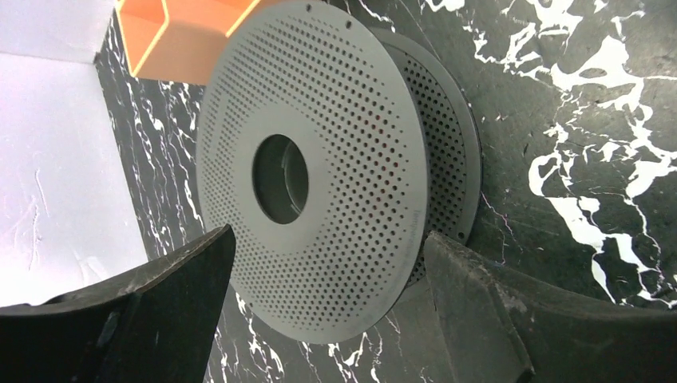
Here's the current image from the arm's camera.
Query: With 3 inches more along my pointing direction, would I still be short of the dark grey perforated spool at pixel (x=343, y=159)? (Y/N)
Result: N
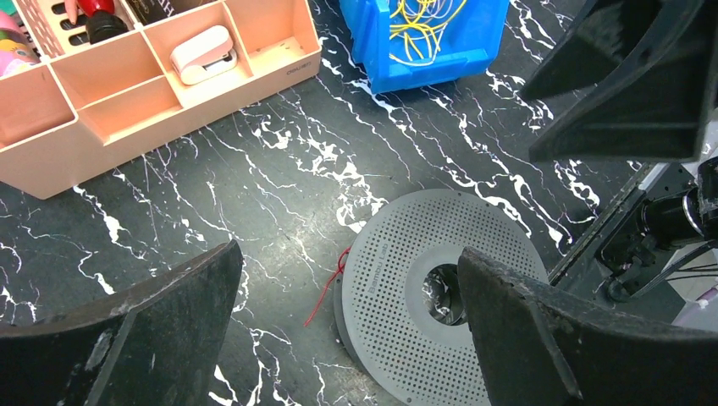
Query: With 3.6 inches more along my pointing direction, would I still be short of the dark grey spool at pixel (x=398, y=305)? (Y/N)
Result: N
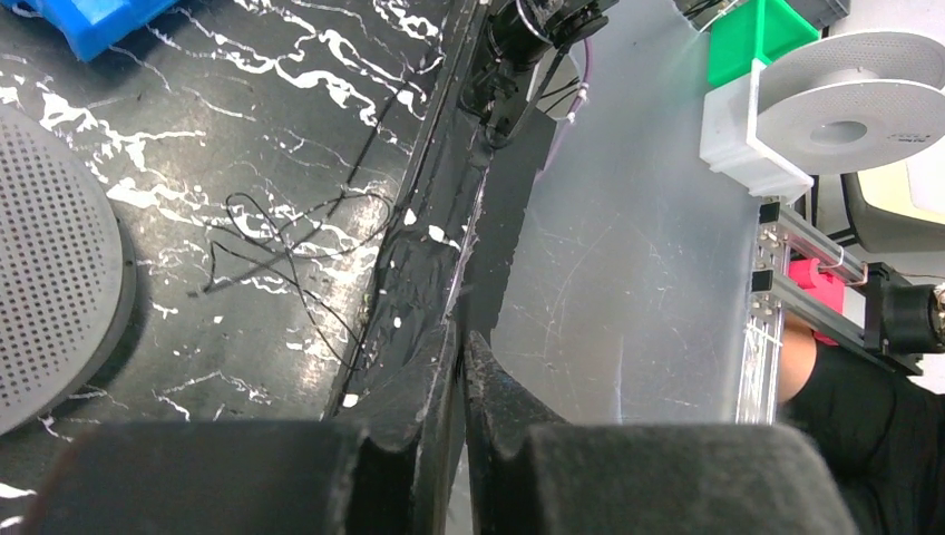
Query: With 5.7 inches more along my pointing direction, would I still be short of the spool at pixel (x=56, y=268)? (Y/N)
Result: N
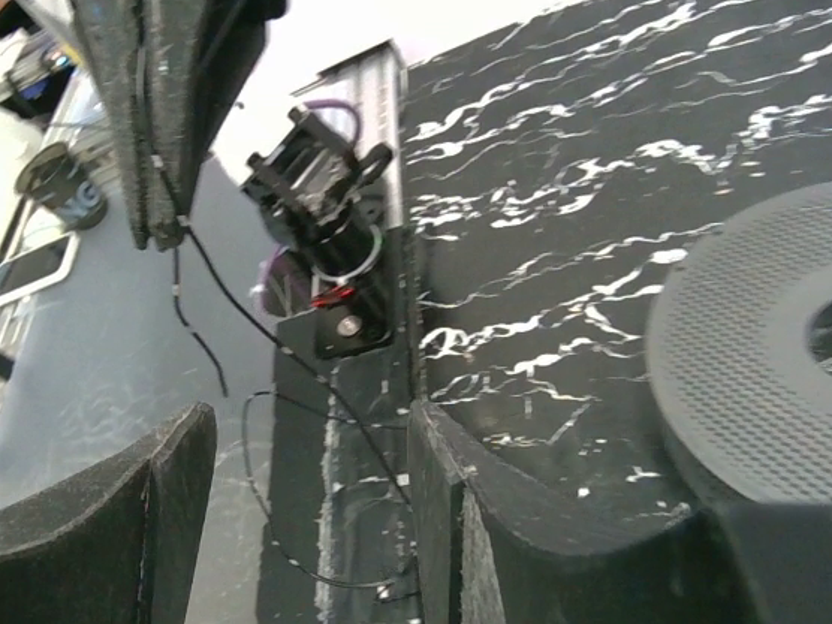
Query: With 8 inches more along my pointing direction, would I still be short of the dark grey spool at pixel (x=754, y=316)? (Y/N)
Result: N
